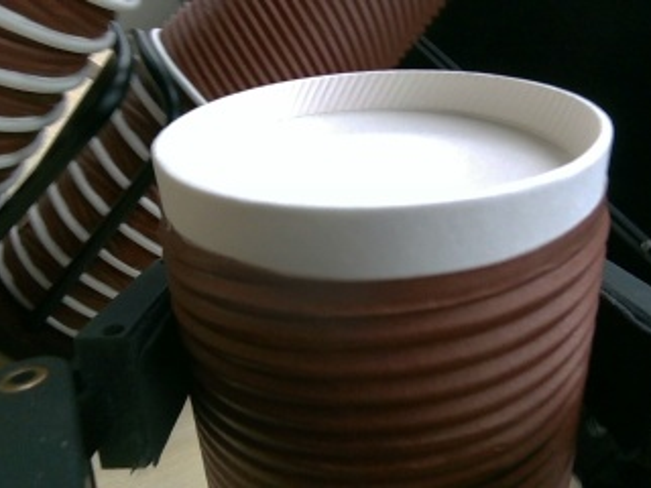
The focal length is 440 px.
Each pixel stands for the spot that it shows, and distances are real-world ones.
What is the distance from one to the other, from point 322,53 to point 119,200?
92mm

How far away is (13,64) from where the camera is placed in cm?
10.8

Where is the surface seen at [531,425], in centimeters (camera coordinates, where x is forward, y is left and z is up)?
(6.3, -3.0, -2.7)

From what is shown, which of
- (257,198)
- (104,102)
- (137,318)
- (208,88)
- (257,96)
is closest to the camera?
(257,198)

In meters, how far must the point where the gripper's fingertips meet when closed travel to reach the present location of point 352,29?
0.098

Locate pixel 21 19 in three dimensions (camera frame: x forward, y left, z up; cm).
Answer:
(10.1, 6.9, 5.1)

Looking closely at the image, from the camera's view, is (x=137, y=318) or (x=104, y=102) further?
(x=104, y=102)

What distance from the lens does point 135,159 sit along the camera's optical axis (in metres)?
0.165

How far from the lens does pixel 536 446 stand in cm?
6.6

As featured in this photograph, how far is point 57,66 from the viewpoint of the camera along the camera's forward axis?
0.118 m

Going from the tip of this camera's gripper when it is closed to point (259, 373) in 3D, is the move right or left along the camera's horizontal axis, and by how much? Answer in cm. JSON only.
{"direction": "left", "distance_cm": 2.0}

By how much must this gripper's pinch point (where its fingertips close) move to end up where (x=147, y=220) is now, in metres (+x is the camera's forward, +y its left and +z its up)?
(0.059, 0.081, 0.017)

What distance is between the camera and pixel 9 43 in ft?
0.340

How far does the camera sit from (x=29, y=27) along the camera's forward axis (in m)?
0.103

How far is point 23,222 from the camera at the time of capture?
185 mm

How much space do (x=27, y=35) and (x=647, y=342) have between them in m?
0.140

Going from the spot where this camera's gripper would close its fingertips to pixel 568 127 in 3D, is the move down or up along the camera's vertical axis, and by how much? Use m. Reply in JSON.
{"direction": "up", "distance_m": 0.029}

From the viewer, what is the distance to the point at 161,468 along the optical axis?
19.9 cm

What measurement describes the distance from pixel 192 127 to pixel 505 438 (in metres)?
0.074

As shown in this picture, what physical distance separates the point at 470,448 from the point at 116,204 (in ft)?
0.483

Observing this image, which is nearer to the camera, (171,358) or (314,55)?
(171,358)

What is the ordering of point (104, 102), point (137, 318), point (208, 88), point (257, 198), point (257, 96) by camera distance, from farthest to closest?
point (208, 88)
point (104, 102)
point (257, 96)
point (137, 318)
point (257, 198)

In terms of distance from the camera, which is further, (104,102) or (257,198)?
(104,102)

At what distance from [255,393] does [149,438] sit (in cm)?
2.4

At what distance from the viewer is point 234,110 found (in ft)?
0.308

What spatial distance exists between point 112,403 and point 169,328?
14 millimetres

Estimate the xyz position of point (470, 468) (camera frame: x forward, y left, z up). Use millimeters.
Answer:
(61, -20, -32)
